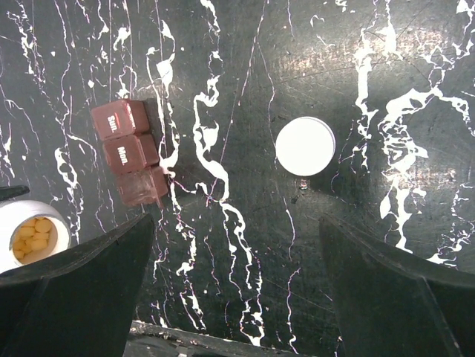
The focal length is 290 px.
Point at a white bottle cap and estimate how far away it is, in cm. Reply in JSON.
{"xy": [306, 140], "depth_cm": 19.4}
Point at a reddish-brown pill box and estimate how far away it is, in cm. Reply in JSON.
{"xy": [119, 118], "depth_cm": 23.0}
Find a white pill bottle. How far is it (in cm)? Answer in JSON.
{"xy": [15, 212], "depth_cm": 17.9}
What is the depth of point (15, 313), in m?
0.06
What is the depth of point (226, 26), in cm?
20.4
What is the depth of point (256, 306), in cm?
26.3
